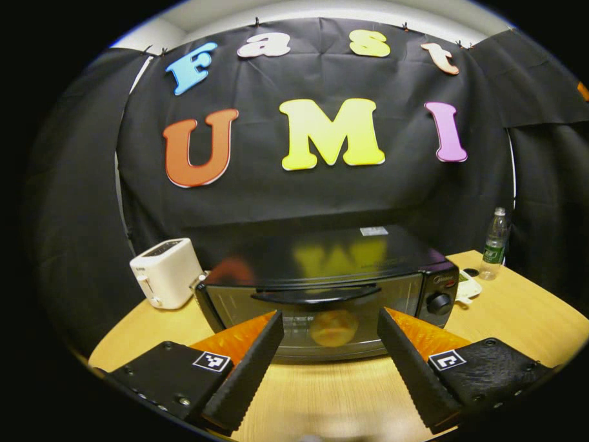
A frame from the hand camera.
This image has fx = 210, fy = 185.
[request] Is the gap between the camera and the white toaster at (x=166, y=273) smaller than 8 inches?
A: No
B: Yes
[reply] A
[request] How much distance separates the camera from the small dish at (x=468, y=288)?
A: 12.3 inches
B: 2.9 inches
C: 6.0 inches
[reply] A
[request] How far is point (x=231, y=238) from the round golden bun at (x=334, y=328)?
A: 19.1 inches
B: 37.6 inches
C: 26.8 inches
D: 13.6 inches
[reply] A
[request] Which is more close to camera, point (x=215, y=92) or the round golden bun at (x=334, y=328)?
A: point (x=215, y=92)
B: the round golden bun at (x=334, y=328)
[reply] B
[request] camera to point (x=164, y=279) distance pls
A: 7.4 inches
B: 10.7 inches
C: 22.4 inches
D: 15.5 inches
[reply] D
